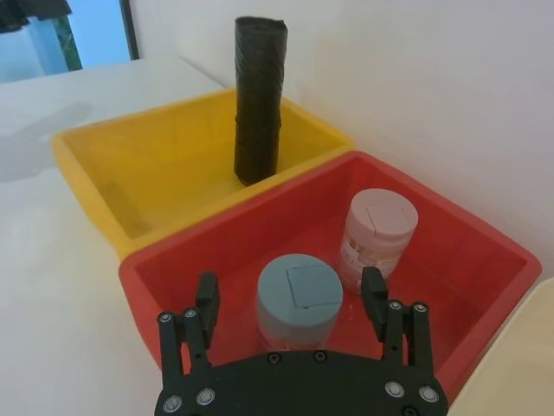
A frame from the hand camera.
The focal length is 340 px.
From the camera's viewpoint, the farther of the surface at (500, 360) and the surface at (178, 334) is the surface at (500, 360).
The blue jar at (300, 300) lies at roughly 186 mm from the camera.
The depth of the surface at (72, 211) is 333 mm.
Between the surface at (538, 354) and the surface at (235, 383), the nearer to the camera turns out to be the surface at (235, 383).
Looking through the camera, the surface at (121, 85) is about 540 mm away.
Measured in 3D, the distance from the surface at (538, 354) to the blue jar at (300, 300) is 203 mm.
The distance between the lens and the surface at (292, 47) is 422 mm.
